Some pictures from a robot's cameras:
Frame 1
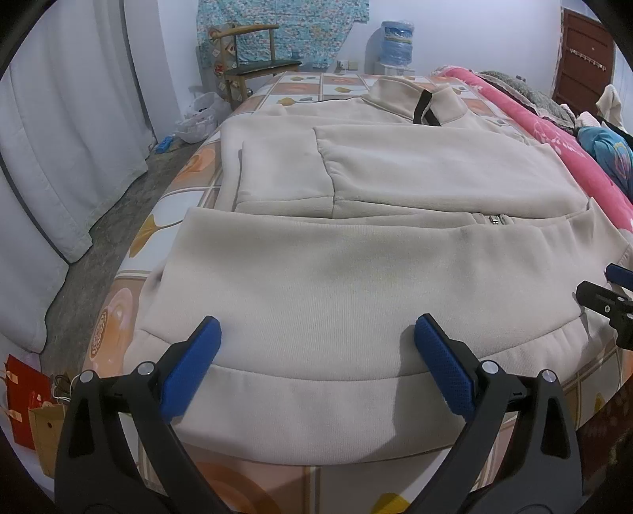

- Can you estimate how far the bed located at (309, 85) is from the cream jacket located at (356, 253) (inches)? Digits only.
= 18.3
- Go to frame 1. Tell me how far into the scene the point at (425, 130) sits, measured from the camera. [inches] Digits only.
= 9.0
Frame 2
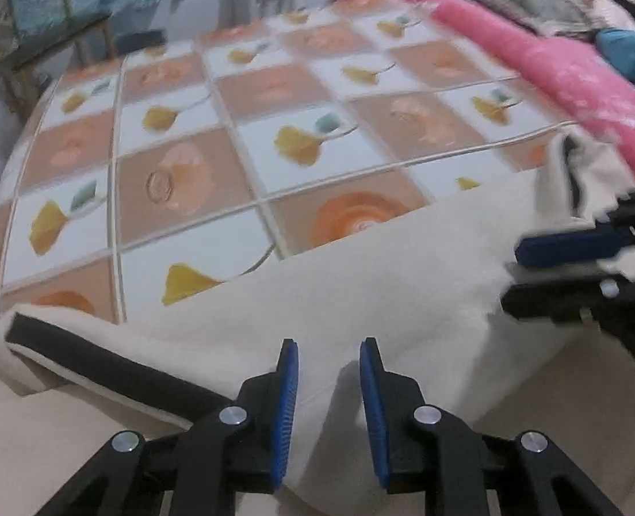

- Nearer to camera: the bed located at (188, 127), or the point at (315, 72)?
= bed located at (188, 127)
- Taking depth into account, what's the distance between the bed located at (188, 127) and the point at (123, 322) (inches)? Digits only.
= 6.9
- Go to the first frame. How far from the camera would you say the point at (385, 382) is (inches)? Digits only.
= 3.9
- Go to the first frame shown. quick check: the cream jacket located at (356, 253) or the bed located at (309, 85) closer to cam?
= cream jacket
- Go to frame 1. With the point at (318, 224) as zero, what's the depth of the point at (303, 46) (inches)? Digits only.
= 51.1
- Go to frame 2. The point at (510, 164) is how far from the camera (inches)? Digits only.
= 9.8
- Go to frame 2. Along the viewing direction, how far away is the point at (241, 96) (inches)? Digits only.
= 11.6
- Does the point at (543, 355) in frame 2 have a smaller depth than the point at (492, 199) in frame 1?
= Yes.
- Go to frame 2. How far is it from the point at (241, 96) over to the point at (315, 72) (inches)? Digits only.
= 3.4
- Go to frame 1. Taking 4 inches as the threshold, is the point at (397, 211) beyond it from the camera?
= Yes.
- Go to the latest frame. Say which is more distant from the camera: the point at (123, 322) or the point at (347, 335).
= point at (123, 322)
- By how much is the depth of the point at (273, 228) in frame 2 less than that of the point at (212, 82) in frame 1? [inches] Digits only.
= 52.2
